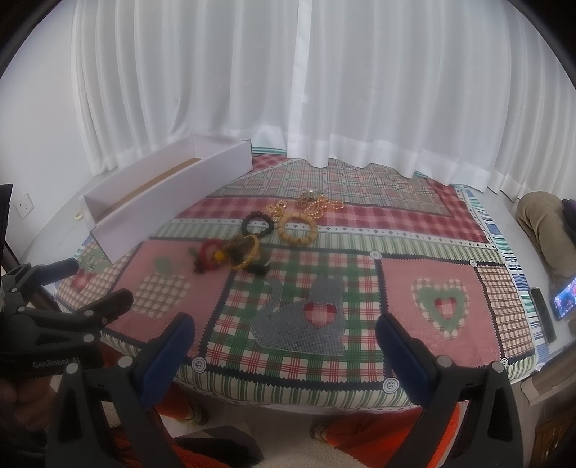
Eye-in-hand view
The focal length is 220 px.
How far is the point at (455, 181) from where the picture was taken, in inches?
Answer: 23.2 inches
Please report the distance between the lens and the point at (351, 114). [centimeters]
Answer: 55.9 centimeters
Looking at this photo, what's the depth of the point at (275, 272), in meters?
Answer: 0.367 meters
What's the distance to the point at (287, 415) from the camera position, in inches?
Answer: 25.8 inches
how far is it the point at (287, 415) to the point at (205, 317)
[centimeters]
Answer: 64.2 centimeters
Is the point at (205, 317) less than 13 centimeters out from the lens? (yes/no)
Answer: no
